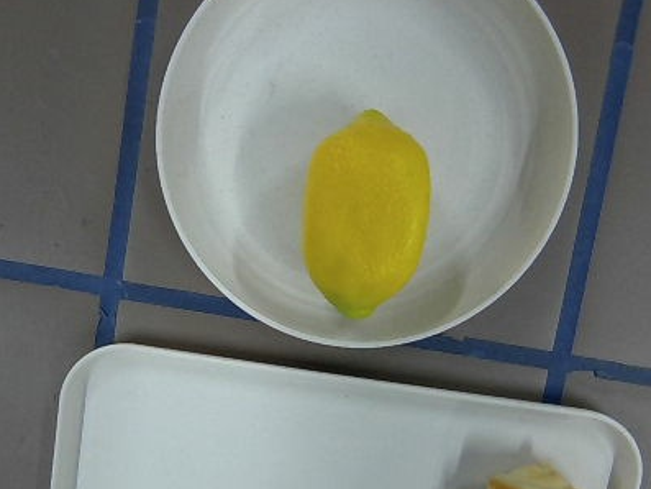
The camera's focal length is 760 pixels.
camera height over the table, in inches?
The camera is at 15in.
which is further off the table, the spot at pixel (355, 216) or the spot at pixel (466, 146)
It's the spot at pixel (355, 216).
